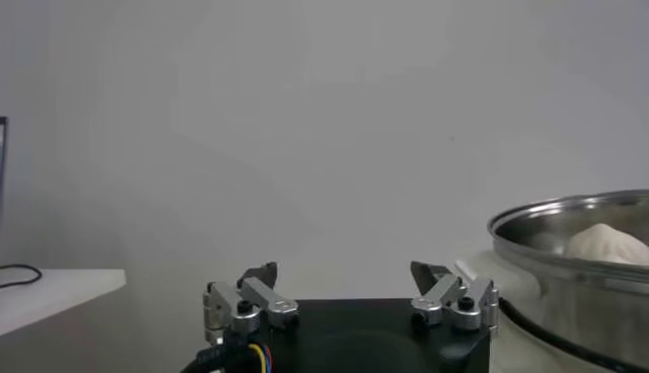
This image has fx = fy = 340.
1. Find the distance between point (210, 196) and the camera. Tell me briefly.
Maybe 0.665 m.
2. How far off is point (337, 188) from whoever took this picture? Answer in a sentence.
I'd say 0.638 m.
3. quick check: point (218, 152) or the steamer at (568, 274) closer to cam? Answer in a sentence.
The steamer at (568, 274) is nearer the lens.
